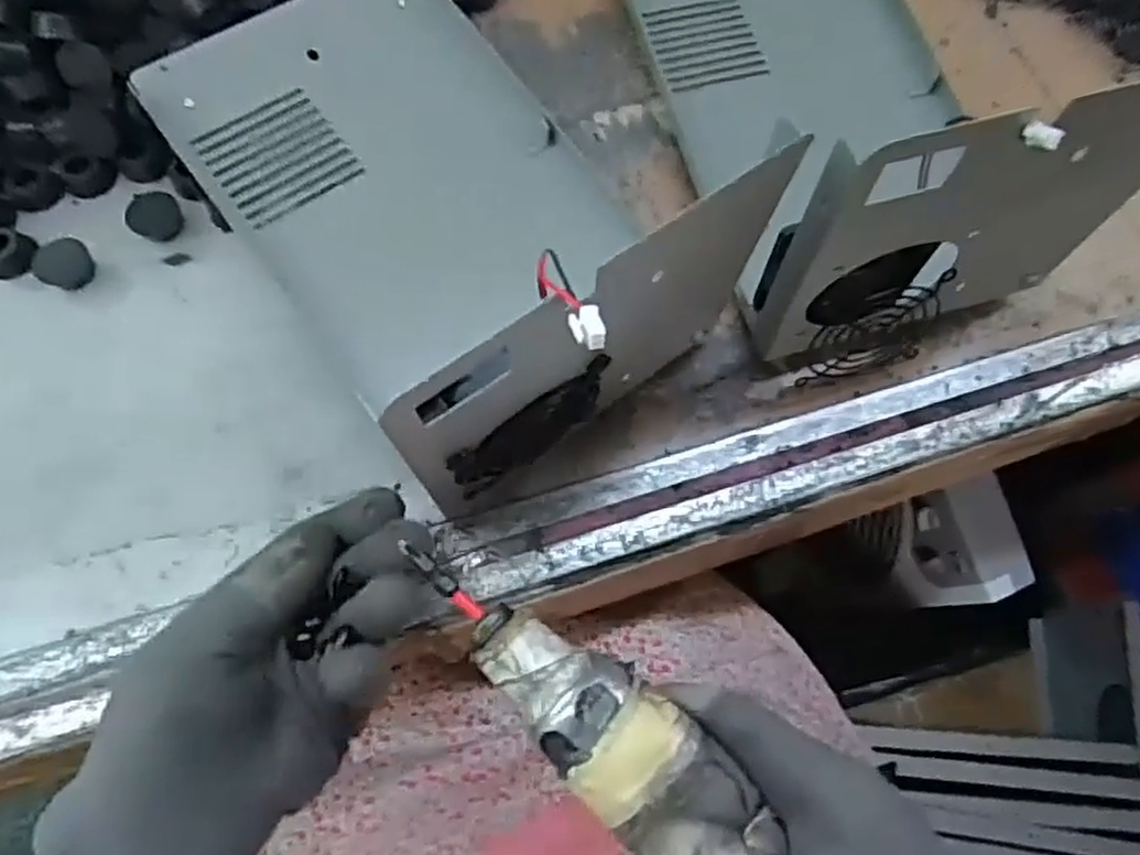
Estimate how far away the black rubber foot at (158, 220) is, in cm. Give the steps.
Edge pixels: (124, 217), (184, 217)
Actual size ≈ 3.0 cm
Apparent size = 184 − 124 = 60 px
Focal length ≈ 780 px
Distance from the camera = focal length × actual size ÷ apparent size = 780 × 3.0 ÷ 60 = 39.0 cm
